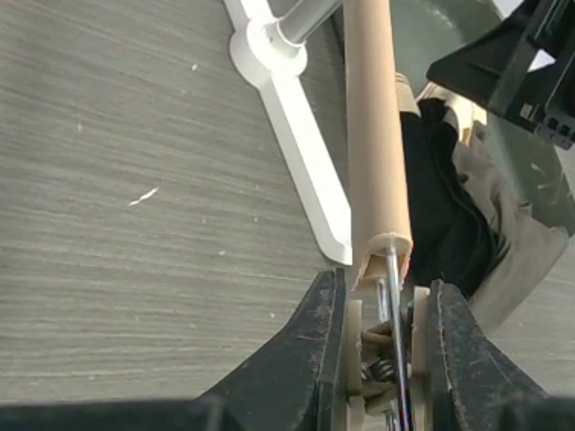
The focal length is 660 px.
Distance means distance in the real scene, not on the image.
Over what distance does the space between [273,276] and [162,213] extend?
0.089 metres

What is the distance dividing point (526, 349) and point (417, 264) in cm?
18.3

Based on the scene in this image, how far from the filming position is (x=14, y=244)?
14.75 inches

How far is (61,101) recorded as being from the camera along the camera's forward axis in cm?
42.7

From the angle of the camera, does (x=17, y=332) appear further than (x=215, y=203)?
No

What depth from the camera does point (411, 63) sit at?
693 mm

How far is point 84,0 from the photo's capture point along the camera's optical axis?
0.470 metres

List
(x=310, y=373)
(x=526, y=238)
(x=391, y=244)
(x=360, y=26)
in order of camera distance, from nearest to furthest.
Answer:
1. (x=310, y=373)
2. (x=391, y=244)
3. (x=360, y=26)
4. (x=526, y=238)

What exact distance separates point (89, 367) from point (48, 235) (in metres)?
0.077

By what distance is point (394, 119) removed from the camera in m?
0.163

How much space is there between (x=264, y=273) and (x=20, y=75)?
19.4 cm

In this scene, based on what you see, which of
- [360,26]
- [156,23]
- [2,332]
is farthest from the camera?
[156,23]

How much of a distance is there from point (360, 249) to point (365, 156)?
0.080 feet

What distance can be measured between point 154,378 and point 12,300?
0.280 feet

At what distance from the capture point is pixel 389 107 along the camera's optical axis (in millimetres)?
164

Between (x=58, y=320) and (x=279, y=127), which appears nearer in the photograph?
(x=58, y=320)

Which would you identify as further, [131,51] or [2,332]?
[131,51]

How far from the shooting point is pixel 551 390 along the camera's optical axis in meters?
0.621

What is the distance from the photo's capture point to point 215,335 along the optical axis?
16.69 inches

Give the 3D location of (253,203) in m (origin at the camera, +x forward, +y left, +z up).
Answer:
(0.487, 0.022, 0.009)

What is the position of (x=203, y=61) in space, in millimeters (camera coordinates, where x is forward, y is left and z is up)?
(513, 60, 116)

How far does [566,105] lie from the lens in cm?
41.7

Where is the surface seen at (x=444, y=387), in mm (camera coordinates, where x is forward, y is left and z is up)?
(82, -20, -22)
